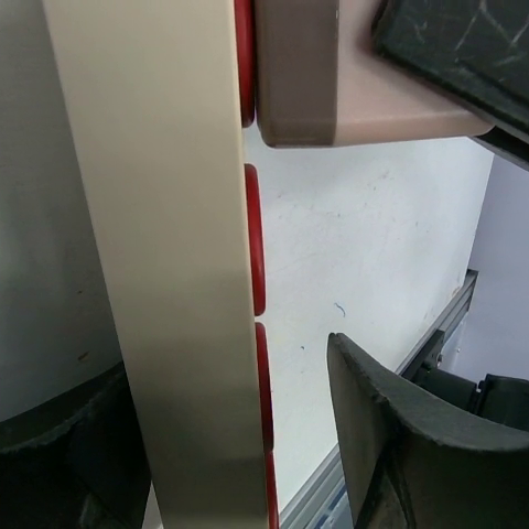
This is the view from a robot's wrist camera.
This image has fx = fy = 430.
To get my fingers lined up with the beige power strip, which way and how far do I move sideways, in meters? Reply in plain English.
The lateral offset of the beige power strip from the gripper fingertips is 0.011m left.
